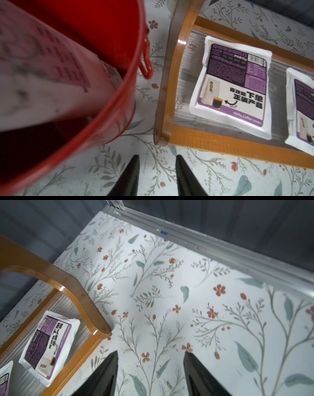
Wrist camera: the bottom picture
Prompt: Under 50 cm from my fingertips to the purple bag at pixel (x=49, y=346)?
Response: yes

